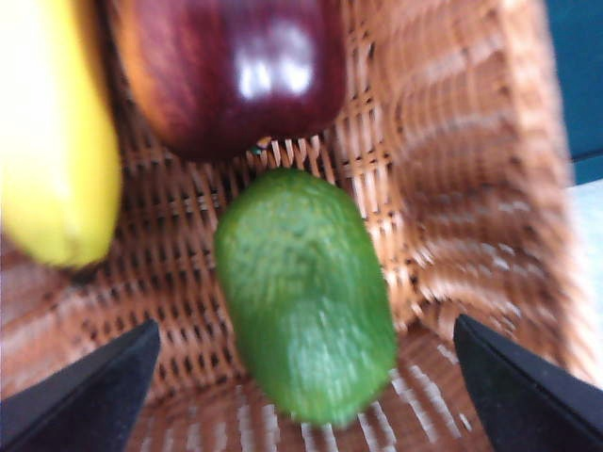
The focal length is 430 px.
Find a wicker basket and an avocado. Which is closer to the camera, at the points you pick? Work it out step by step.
Wicker basket: at (445, 145), depth ≈ 14.5 cm
Avocado: at (300, 277), depth ≈ 11.9 cm
Depths: 11.9 < 14.5
Closer to the camera: avocado
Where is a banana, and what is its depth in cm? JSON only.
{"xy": [59, 151], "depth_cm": 12.3}
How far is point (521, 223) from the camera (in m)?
0.13
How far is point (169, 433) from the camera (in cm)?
15.7
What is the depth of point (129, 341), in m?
0.11
